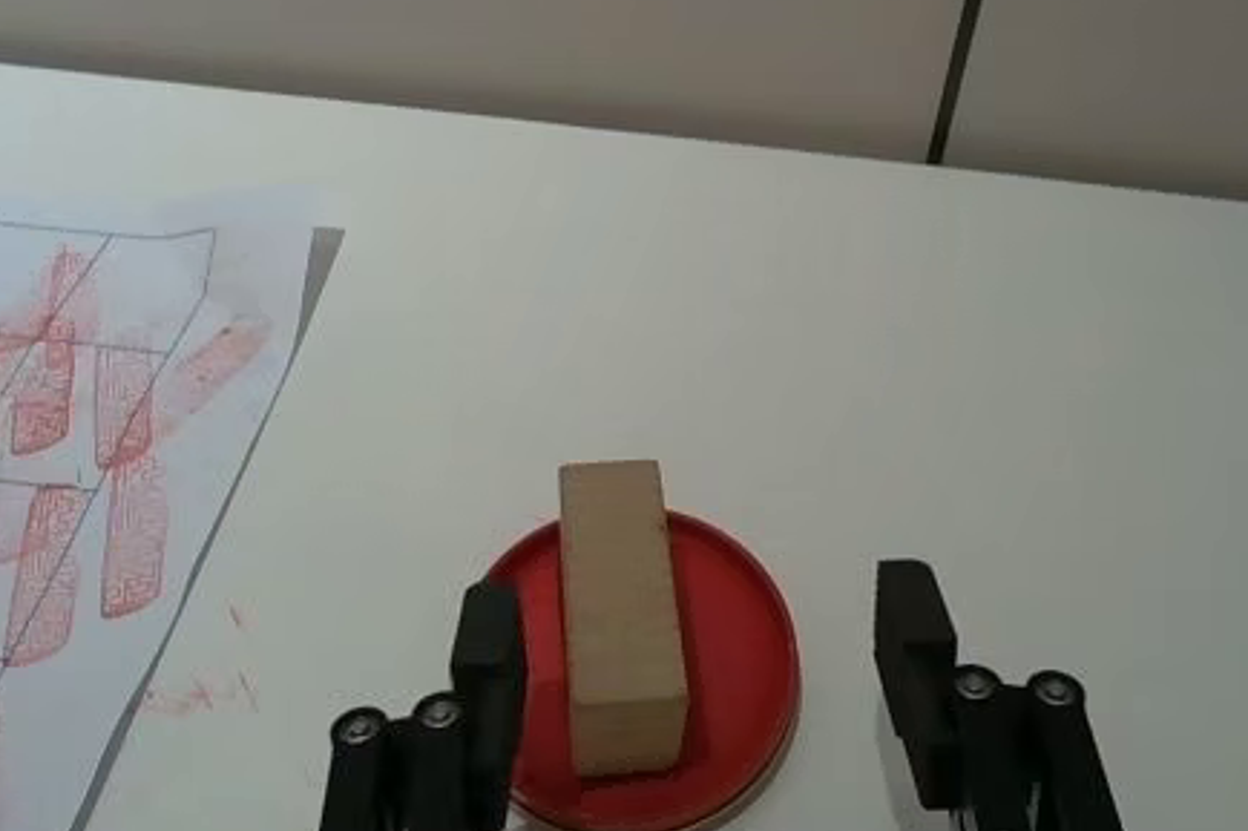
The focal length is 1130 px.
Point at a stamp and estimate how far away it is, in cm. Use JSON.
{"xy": [622, 613], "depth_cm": 19.9}
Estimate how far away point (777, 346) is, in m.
0.289
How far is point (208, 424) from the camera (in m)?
0.263
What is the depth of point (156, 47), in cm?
35.1
